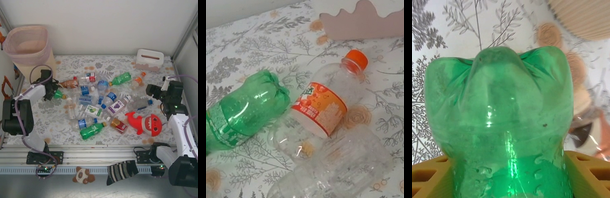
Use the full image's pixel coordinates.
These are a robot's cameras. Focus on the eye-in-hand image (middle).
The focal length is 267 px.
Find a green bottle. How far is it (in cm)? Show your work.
Pixel: (232, 116)
Endpoints: (220, 100), (248, 138)
Apparent size = √((248 - 220)² + (138 - 100)²) = 47 px
Physical size ≈ 5.8 cm
Depth = focal length × physical size / apparent size = 267 × 5.8 / 47 = 32.9 cm
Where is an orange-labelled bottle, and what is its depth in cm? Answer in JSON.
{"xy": [320, 106], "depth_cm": 29.6}
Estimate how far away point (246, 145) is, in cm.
36.8
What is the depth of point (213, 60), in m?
0.480
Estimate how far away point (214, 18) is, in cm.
56.9
